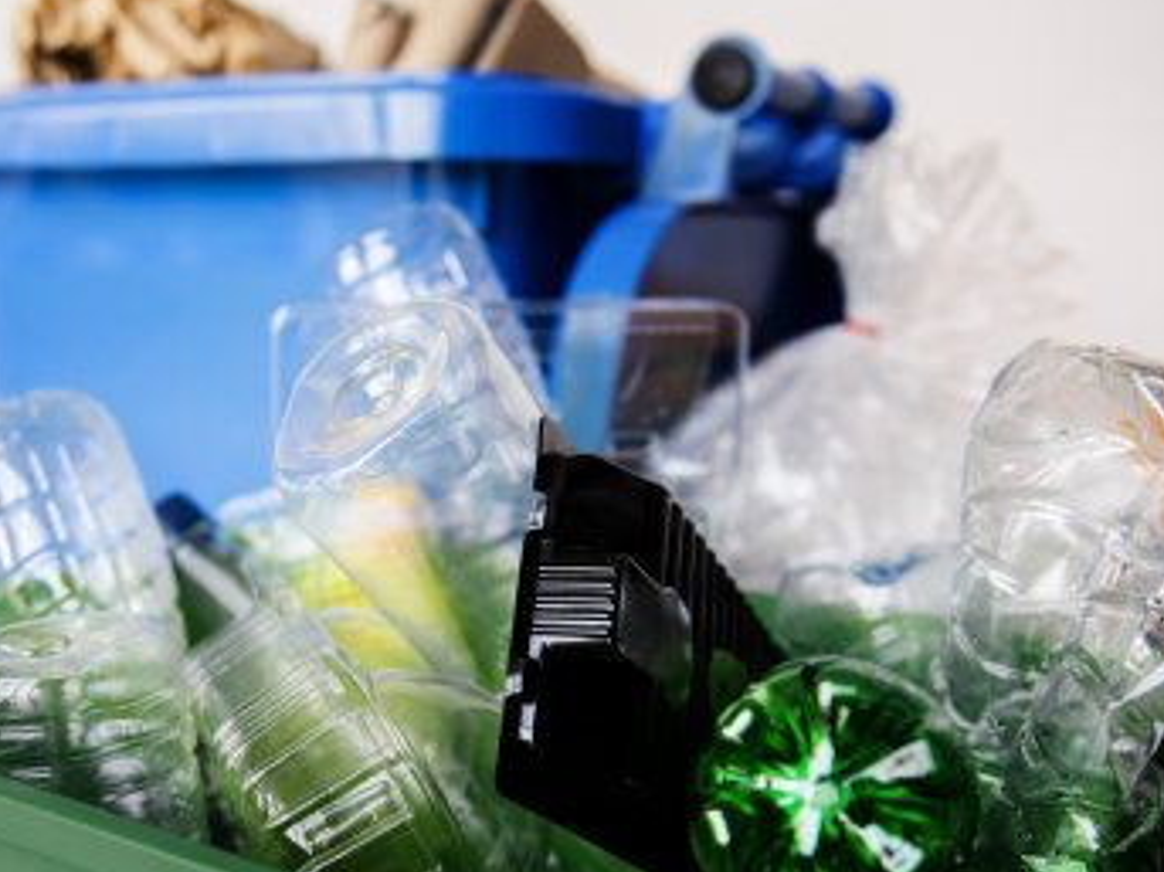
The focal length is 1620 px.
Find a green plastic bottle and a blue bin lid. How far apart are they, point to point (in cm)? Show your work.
Green plastic bottle: pixel (833, 799), depth ≈ 47.2 cm
Blue bin lid: pixel (273, 123), depth ≈ 86.8 cm
Difference in the image plane ≈ 35.6 cm
Depth difference = 86.8 − 47.2 = 39.6 cm
Total distance = √(difference in the image plane² + depth difference²) = √(35.6² + 39.6²) = 53.2 cm
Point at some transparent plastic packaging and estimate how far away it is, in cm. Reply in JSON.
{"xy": [1114, 554], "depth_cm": 55.9}
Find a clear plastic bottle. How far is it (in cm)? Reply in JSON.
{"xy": [419, 476], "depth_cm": 64.7}
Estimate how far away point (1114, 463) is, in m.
0.573
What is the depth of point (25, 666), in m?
0.579
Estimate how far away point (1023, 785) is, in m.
0.534
